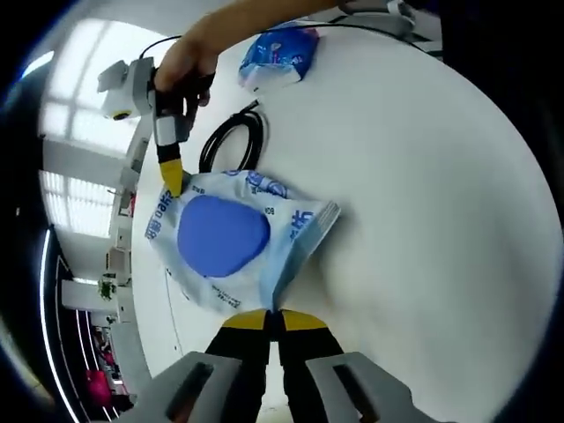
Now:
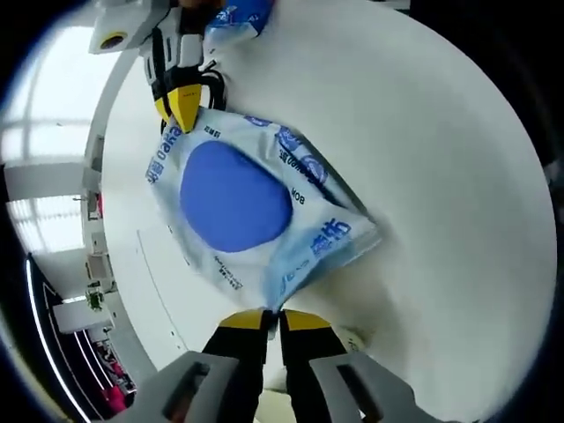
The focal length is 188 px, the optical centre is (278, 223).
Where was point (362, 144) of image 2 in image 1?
[385, 214]
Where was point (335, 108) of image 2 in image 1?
[365, 172]
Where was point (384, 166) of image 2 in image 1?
[402, 238]
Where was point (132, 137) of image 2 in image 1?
hidden
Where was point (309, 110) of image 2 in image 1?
[340, 170]
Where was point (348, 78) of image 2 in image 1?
[381, 139]
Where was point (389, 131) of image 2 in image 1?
[413, 202]
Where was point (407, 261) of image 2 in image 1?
[407, 331]
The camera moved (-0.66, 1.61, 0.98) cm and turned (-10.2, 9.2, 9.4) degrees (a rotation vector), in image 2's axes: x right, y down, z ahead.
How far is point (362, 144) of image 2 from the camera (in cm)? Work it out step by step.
Match in image 1: (385, 214)
Lens distortion: too large to triangulate
Depth by eye ~ 11.3 cm
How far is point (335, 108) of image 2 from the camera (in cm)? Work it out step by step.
Match in image 1: (365, 172)
Lens distortion: too large to triangulate
Depth by eye ~ 11.9 cm
